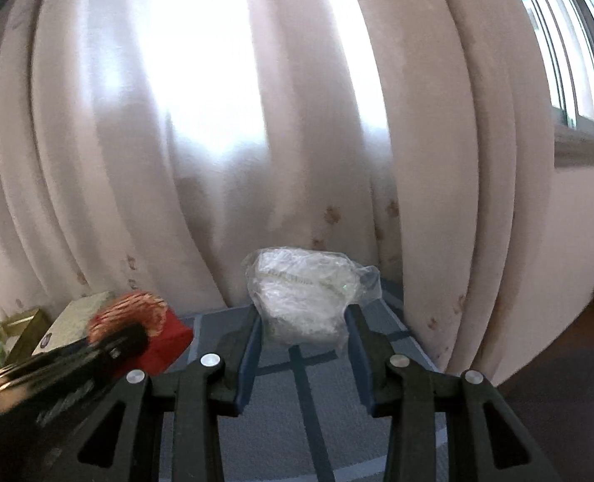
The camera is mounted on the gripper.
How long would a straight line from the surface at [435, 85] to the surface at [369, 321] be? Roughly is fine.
roughly 211 mm
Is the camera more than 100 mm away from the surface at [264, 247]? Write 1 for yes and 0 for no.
1
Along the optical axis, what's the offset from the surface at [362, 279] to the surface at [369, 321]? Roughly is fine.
roughly 114 mm
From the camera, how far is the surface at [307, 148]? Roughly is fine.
roughly 227 mm
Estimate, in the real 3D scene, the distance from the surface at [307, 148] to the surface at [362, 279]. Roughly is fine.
roughly 149 mm
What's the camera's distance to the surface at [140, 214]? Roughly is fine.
roughly 231 mm
